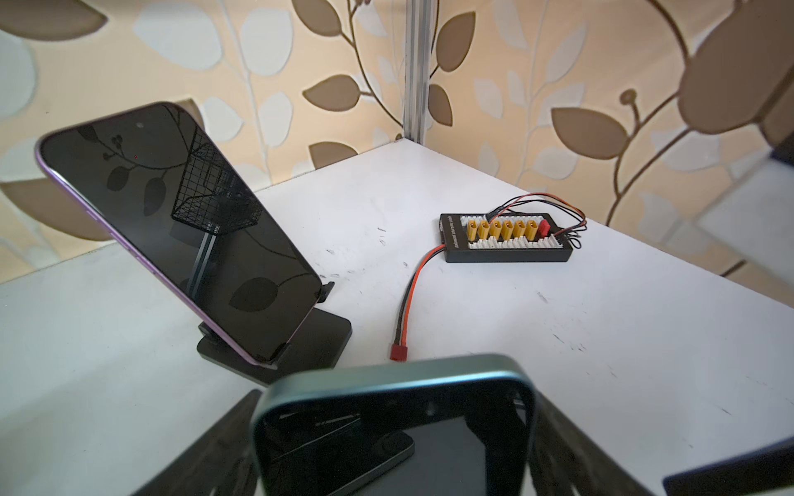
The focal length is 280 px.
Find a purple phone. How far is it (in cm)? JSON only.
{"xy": [139, 164], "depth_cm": 14.3}
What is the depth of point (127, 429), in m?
0.194
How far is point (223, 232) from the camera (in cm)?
16.8
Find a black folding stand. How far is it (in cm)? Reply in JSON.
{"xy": [315, 346], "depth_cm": 23.1}
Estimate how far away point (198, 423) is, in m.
0.196
